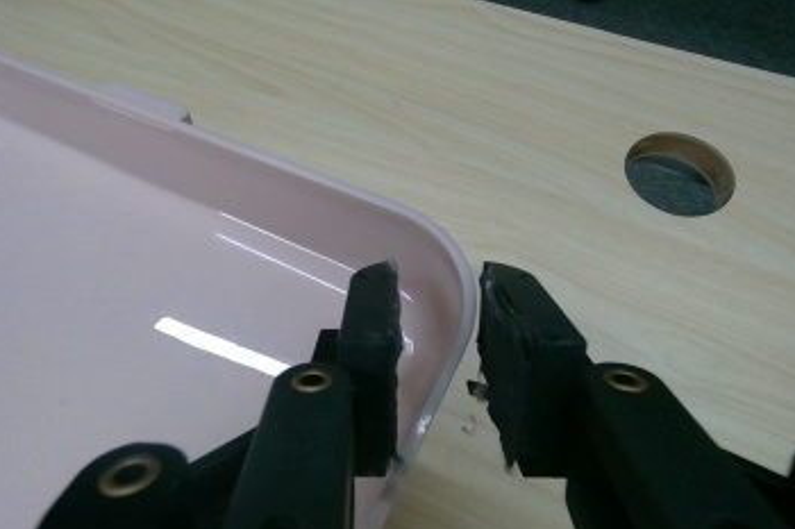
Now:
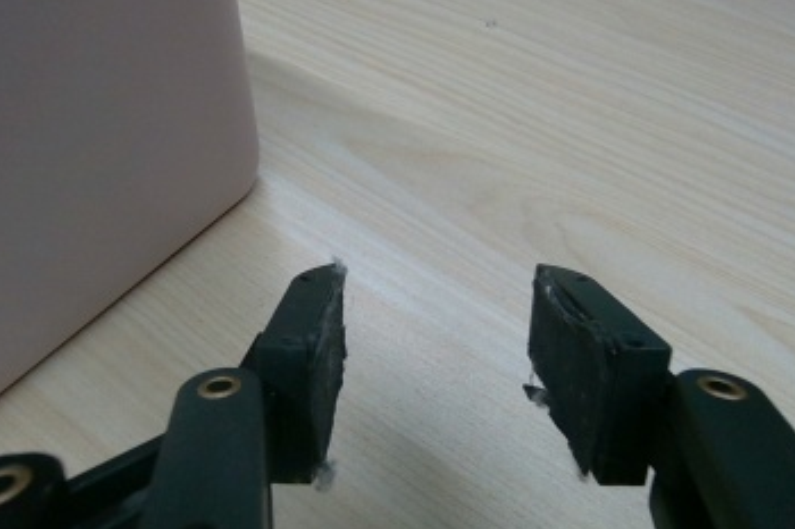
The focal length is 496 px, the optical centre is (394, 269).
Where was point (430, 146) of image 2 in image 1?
out of view
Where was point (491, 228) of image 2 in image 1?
out of view
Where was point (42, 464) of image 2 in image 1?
on the gripper
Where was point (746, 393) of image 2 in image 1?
on the gripper
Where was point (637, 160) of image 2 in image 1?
out of view
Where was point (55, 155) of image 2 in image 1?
out of view
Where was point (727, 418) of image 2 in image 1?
on the gripper
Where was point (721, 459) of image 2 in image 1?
on the gripper
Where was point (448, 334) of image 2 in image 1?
out of view
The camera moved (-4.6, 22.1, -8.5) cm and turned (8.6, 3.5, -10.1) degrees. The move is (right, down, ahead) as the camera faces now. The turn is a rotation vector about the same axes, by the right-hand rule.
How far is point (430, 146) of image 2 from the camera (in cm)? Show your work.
In image 1: out of view, so can't triangulate
Estimated depth: about 20.4 cm
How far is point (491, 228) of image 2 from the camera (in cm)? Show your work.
In image 1: out of view, so can't triangulate
Estimated depth: about 18.1 cm
